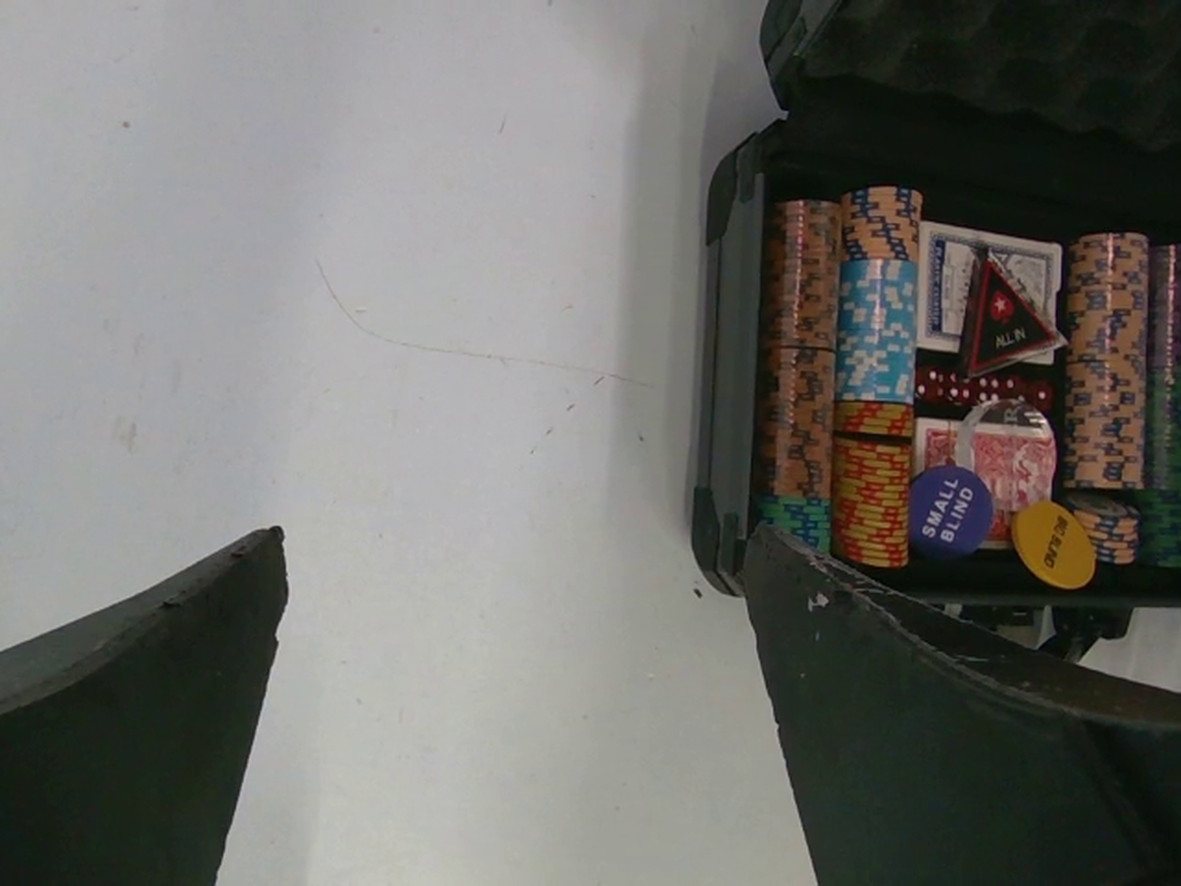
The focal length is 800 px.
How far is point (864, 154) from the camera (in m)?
0.37
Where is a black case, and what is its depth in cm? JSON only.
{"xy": [1076, 119], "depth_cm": 38.1}
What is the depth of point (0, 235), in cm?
31.3
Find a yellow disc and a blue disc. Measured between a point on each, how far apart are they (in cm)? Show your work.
Yellow disc: pixel (1054, 549), depth ~ 40.2 cm
Blue disc: pixel (953, 499), depth ~ 39.1 cm
Offset in the image plane ~ 6.4 cm
Depth offset = 40.2 - 39.1 = 1.1 cm
Distance = sqrt(offset in the image plane**2 + depth offset**2) = sqrt(6.4**2 + 1.1**2) = 6.5 cm
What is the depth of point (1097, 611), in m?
0.40
